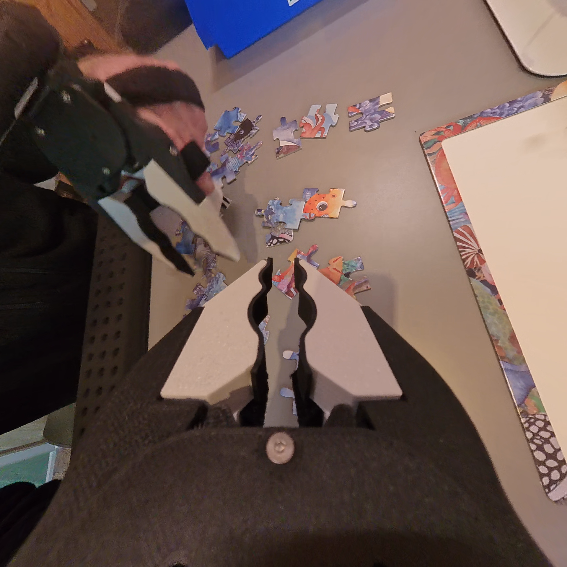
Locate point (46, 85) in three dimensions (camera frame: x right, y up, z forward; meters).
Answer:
(-0.139, 0.115, 0.139)

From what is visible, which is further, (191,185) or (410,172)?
(410,172)

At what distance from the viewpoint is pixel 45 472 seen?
1389 mm

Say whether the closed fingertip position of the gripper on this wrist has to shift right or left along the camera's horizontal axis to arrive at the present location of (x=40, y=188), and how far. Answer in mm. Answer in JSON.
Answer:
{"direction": "left", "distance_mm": 343}

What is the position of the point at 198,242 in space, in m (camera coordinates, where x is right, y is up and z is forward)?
(-0.114, 0.055, 0.317)

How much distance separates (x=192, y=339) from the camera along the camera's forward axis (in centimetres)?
7.9

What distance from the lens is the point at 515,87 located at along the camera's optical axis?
217 mm

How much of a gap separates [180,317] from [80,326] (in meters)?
0.162

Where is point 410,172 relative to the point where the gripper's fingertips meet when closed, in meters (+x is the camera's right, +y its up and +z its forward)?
(0.125, 0.095, 0.082)

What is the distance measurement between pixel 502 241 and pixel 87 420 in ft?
1.528

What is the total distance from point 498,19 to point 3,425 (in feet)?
2.304

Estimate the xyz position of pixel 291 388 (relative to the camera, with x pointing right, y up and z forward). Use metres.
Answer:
(0.007, -0.100, 0.227)

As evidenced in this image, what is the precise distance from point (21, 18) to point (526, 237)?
354 mm

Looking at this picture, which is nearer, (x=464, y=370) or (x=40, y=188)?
(x=464, y=370)

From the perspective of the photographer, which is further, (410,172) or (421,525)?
(410,172)

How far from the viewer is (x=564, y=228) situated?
0.180 meters

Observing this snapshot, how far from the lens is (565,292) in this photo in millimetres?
171

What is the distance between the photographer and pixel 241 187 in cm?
31.3

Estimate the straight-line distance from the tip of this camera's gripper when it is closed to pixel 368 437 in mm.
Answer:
113

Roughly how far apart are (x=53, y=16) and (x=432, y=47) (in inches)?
29.89

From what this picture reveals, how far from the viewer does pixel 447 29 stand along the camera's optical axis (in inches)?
10.09

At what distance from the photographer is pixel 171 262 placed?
0.236 meters

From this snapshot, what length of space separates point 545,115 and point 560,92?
0.072 feet

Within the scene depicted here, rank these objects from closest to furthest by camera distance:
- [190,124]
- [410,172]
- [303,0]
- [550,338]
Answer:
[550,338]
[190,124]
[410,172]
[303,0]

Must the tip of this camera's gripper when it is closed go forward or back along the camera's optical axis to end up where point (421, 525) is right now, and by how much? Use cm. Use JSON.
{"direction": "back", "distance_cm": 11.3}

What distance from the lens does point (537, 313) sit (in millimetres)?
174

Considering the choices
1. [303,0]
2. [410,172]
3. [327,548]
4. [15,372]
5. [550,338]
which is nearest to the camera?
[327,548]
